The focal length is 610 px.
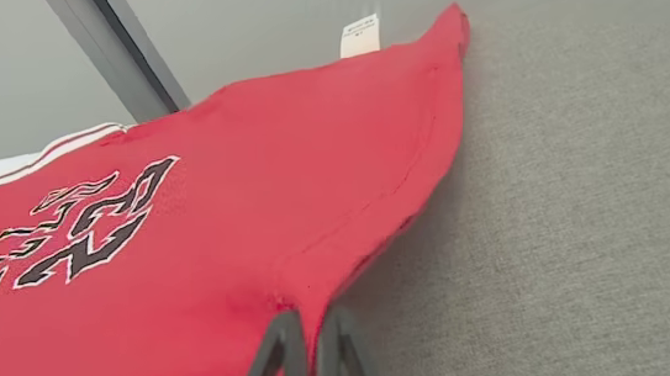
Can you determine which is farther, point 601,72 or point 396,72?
point 396,72

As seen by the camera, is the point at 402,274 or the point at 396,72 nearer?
the point at 402,274

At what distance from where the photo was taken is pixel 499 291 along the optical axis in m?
0.20

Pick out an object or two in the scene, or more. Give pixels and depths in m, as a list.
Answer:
- red cloth (107, 323): 0.219 m

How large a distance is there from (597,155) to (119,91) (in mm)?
571

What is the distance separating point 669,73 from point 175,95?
0.55m

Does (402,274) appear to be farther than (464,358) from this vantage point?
Yes

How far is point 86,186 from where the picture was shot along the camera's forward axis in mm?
352

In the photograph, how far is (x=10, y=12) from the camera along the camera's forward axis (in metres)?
0.62

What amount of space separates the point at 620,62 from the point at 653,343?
5.65 inches

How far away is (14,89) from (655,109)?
647 millimetres

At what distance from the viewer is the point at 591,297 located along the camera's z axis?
0.19 meters

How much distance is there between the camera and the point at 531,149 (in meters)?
0.25

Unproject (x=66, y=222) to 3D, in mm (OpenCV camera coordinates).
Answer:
(-141, 18, 314)

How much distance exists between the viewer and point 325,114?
0.31 m

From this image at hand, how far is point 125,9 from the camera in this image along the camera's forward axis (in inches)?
25.05

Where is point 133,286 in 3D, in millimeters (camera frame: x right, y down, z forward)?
(-79, 38, 232)

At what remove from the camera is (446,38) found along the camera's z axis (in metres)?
0.33
